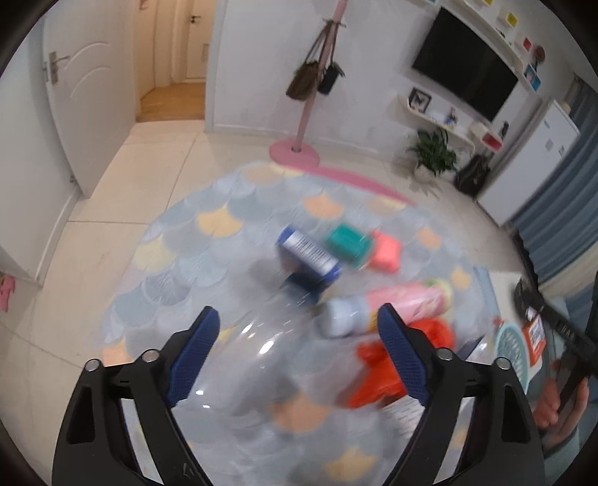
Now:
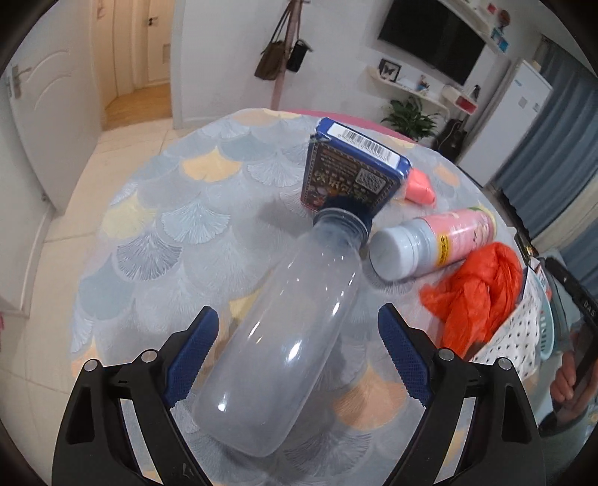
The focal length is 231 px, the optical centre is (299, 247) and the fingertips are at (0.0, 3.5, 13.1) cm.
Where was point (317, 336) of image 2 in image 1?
[265, 367]
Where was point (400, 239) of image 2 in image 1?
[339, 310]
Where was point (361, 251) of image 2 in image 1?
[314, 311]
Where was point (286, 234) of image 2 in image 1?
[264, 288]
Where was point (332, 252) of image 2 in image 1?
[285, 312]
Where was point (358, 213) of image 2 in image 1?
[312, 289]
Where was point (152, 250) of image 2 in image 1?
[171, 286]
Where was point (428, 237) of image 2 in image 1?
[363, 313]
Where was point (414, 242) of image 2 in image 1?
[351, 313]
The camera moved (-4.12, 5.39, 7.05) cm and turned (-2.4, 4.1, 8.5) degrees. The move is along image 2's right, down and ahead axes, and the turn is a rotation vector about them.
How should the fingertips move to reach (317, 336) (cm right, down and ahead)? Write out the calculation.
In image 1: (265, 367)
Lens distortion: too large to triangulate
Depth ≈ 12.6 cm
Right of the camera ≈ 1.0 cm
Down from the camera ≈ 5.1 cm
Offset = (right, down, depth) − fingertips = (1.0, 5.1, 12.6) − (0.0, 3.5, 13.1) = (1.0, 1.6, -0.5) cm
Between the fingers? maybe
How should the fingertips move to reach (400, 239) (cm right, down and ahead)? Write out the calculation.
In image 1: (339, 310)
Lens distortion: too large to triangulate
Depth ≈ 15.4 cm
Right of the camera ≈ 7.2 cm
Down from the camera ≈ -0.6 cm
Offset = (right, down, depth) − fingertips = (7.2, -0.6, 15.4) − (0.0, 3.5, 13.1) = (7.2, -4.1, 2.3) cm
Between the fingers? no
